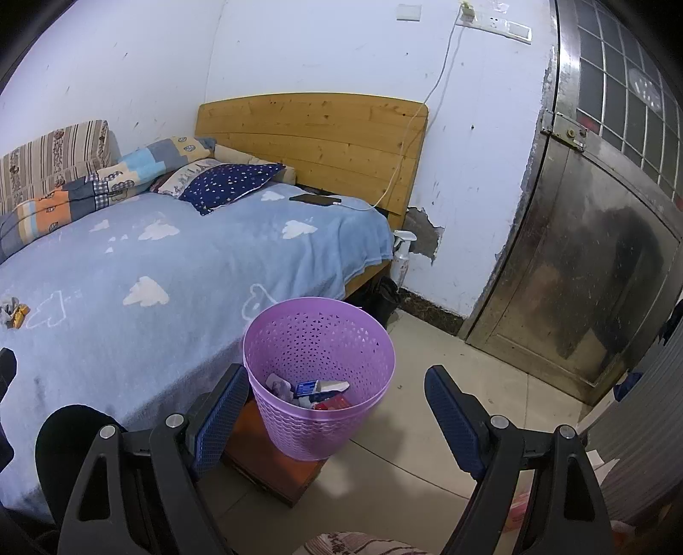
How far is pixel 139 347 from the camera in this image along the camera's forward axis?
0.295 metres

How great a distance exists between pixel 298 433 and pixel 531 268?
32.50 inches

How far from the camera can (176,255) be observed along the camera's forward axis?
19.03 inches

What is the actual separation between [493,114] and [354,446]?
1.014 meters

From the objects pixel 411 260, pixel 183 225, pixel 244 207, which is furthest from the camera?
pixel 411 260

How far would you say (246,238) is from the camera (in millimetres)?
574

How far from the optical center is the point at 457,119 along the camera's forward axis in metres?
0.617

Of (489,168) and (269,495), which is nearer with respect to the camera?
(269,495)

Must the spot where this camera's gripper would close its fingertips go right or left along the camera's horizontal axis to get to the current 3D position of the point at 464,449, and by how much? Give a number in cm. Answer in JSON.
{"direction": "right", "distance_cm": 4.1}

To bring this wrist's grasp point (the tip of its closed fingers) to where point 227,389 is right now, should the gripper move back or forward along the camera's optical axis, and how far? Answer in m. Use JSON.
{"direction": "back", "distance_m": 0.040}

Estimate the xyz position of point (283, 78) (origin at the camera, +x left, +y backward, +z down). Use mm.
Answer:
(229, -834, -933)

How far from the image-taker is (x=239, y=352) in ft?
1.290

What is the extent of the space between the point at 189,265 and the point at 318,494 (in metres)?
0.552

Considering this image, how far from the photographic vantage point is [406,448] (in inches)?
22.13

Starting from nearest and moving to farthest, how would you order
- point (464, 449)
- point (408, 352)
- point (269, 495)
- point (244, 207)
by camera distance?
point (464, 449) → point (269, 495) → point (244, 207) → point (408, 352)

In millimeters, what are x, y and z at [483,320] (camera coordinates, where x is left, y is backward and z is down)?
(-541, -851, 100)

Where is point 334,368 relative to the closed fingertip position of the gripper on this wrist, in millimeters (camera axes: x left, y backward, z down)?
(4, -366, 110)

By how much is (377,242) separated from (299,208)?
240 mm

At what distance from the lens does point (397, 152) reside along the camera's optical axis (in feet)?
2.397

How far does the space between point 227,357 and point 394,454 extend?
0.466 metres

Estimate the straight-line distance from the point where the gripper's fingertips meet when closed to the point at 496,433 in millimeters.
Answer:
84

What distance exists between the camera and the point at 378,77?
2.185 feet

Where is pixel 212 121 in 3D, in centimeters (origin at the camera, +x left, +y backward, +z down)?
(69.0, -110.1, -96.0)

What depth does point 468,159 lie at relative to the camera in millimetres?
666

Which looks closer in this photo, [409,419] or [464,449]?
[464,449]

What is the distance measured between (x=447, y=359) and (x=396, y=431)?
1.196 feet

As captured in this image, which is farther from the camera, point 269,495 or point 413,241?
point 413,241
